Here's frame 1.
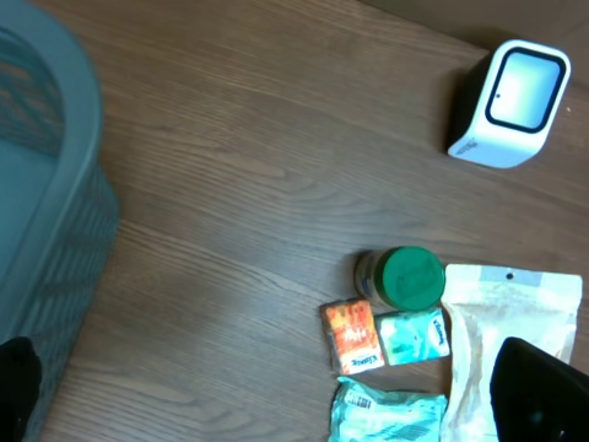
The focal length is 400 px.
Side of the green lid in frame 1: right.
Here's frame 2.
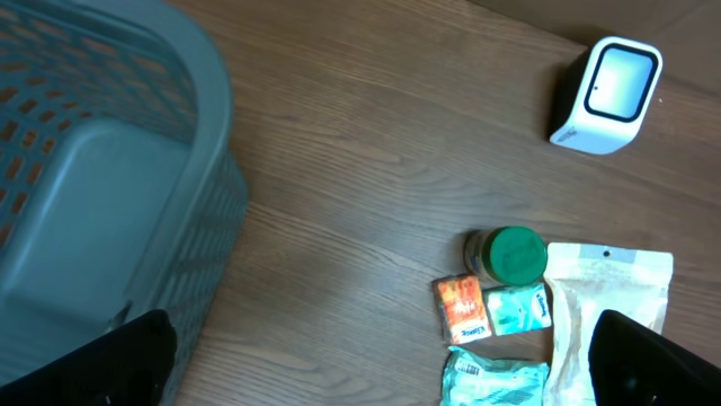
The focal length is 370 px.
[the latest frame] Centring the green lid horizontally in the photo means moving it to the left.
